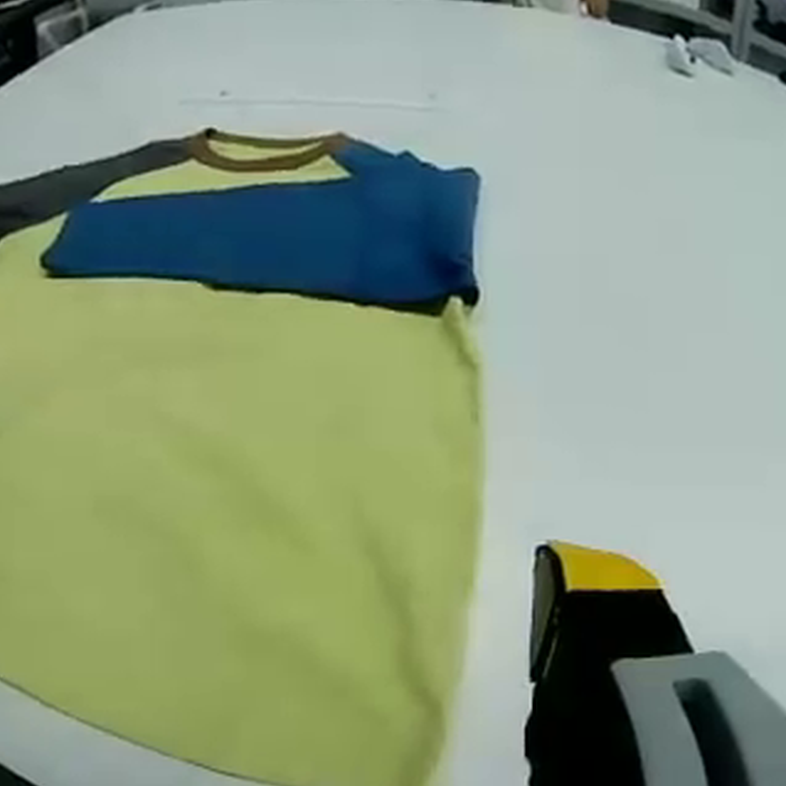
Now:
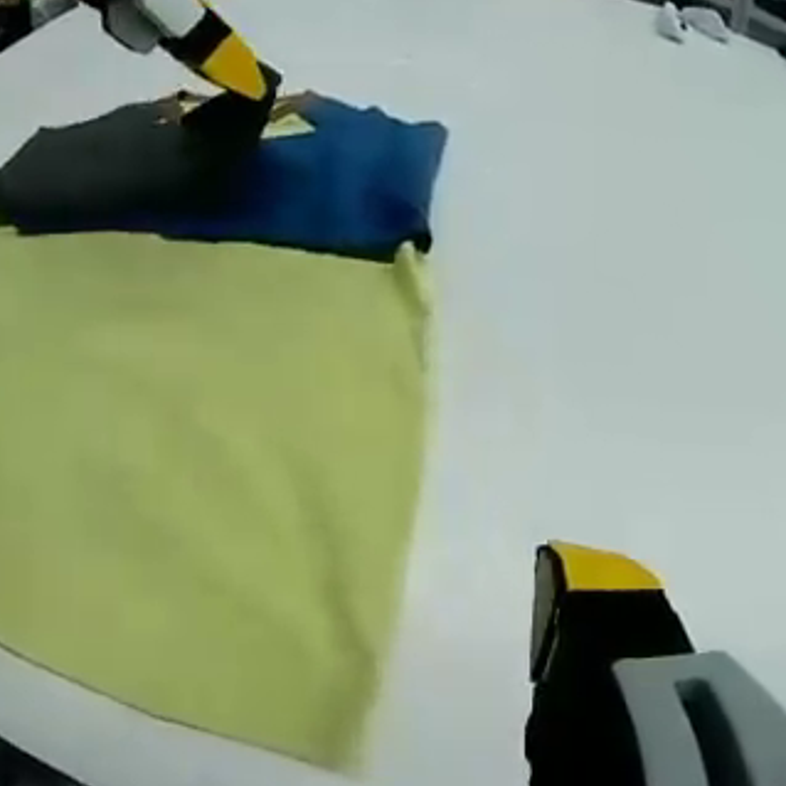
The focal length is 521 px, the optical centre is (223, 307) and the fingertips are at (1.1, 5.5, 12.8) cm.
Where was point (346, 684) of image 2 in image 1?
[412, 732]
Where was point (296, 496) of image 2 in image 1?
[351, 548]
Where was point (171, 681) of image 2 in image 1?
[229, 735]
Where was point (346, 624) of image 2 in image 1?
[408, 674]
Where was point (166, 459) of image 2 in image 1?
[220, 516]
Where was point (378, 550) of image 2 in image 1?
[438, 602]
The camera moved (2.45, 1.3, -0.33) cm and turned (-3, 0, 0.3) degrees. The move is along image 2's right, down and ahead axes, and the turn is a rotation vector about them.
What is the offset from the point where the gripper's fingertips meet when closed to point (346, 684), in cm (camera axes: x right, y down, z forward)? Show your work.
Same point in image 1: (412, 732)
Lens distortion: too large to triangulate
Depth ≈ 13.9 cm
Right of the camera ≈ 4.2 cm
Down from the camera ≈ 12.8 cm
From the fingertips = (right, down, depth) - fingertips = (4.2, 12.8, 13.9) - (1.1, 5.5, 12.8) = (3.1, 7.3, 1.1) cm
Would the fingertips close on that exact spot? no
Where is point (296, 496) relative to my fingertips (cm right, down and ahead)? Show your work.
Same point in image 1: (351, 548)
Lens distortion: too large to triangulate
Depth ≈ 19.4 cm
Right of the camera ≈ 2.9 cm
Down from the camera ≈ 7.4 cm
From the fingertips = (right, down, depth) - fingertips = (2.9, 7.4, 19.4) - (1.1, 5.5, 12.8) = (1.8, 1.9, 6.6) cm
Would the fingertips close on that exact spot? no
